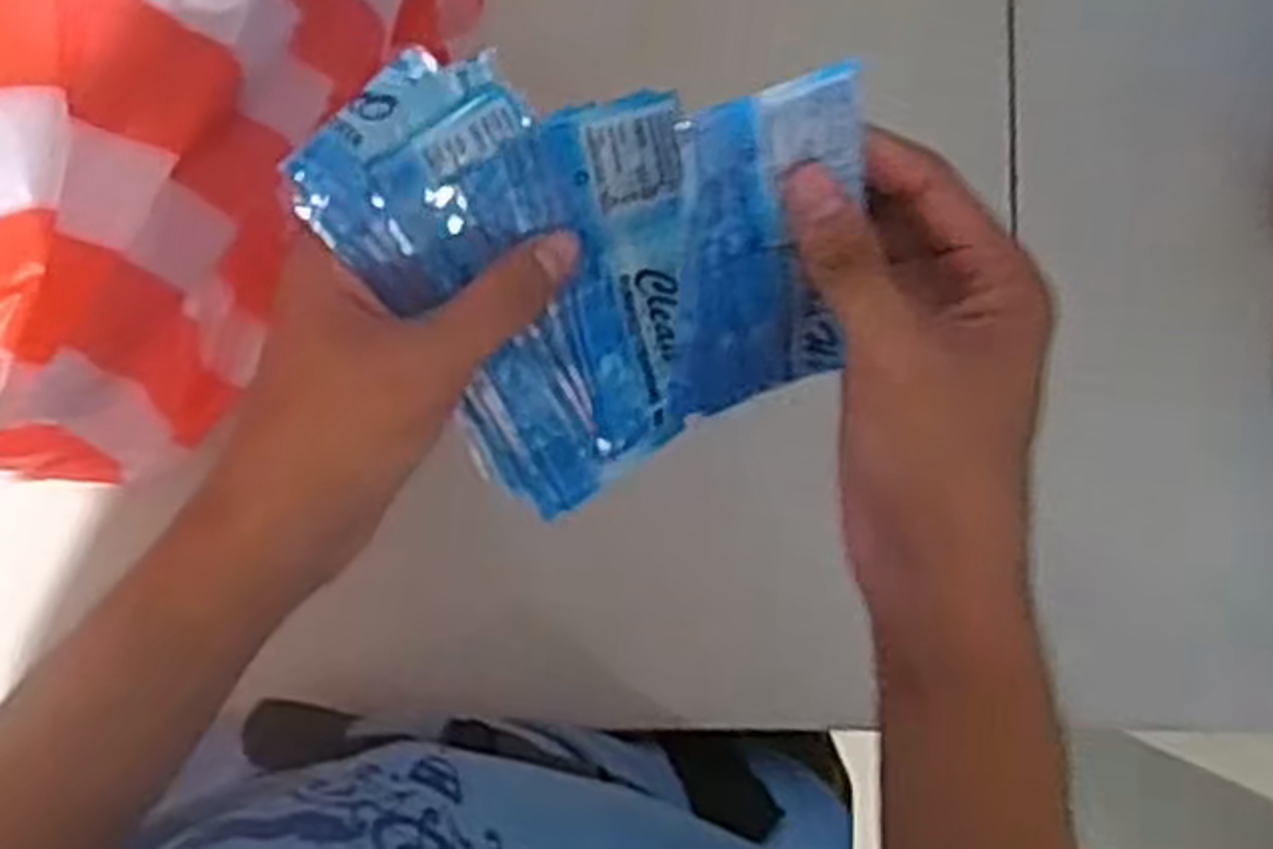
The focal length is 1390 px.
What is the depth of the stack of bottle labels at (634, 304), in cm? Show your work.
Edges: (286, 180), (862, 180)
Physical size ≈ 16.1 cm
Size in the image = 862 − 286 = 576 px
Depth = focal length × physical size / size in the image = 1390 × 16.1 / 576 = 38.9 cm
